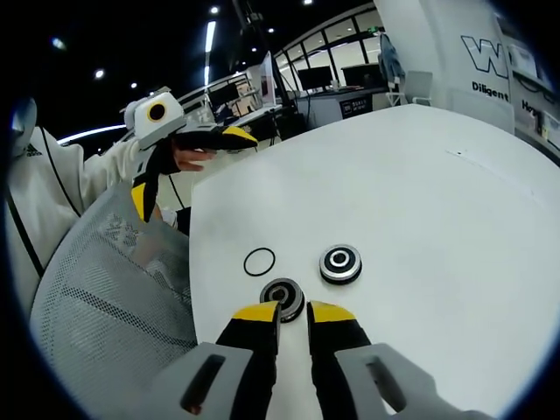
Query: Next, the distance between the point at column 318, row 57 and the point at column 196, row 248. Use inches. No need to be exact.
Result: Around 202 inches.
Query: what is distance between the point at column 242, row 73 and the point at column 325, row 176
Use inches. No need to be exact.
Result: Straight line: 244 inches.
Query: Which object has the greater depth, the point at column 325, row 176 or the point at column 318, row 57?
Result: Looks like the point at column 318, row 57.
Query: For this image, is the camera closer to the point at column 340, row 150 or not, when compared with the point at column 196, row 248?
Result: No.
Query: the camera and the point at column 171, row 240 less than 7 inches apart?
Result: No.
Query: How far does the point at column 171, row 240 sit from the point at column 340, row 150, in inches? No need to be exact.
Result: Somewhere around 16 inches.
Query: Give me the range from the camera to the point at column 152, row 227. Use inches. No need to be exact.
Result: Somewhere near 10 inches.
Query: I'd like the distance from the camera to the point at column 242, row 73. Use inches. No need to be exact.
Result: The depth is 175 inches.
